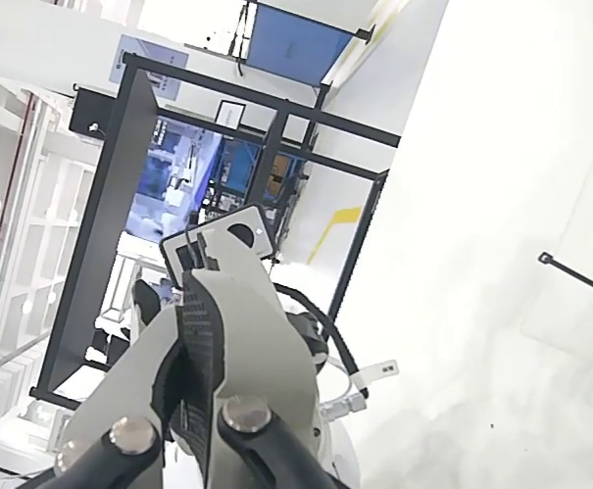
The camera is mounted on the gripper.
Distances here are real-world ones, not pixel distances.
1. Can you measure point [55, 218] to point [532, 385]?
13.2 ft.
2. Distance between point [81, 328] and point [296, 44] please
6.2 ft.
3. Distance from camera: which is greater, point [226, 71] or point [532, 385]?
Point [226, 71].
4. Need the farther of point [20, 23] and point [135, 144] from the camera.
Point [20, 23].
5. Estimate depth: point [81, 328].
3.1 ft.
